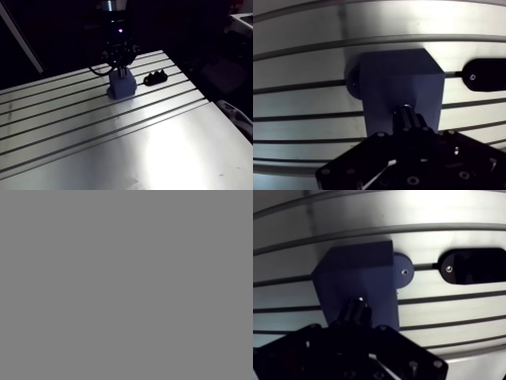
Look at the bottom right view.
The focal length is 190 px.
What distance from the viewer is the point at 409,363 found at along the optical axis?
0.324 feet

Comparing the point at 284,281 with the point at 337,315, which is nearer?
the point at 337,315

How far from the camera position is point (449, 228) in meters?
0.212

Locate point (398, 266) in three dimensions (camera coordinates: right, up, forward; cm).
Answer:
(2.2, 2.2, 22.5)

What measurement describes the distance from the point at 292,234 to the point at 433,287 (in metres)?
0.193

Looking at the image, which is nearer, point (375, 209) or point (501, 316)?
point (375, 209)

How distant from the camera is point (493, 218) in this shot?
19.4 cm

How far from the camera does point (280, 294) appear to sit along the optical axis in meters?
0.264

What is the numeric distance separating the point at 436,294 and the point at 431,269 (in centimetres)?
3.7

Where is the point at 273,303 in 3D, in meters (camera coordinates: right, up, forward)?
(-0.171, -0.029, 0.275)

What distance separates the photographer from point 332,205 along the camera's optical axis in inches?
7.86

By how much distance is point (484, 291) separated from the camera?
24.7 cm

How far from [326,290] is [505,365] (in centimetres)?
38.3

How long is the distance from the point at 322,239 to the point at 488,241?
0.206 metres

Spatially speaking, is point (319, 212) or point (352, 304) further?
point (319, 212)

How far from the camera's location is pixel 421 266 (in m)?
0.241

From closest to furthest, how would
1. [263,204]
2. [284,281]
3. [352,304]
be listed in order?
1. [352,304]
2. [263,204]
3. [284,281]

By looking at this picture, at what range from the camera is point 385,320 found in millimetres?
186

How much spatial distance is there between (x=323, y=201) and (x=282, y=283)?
0.133m

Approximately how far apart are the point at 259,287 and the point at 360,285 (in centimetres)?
19.3

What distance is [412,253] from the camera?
225 millimetres

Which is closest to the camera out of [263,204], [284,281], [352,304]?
[352,304]

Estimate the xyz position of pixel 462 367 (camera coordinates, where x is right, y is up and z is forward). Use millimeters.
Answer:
(158, -159, 323)
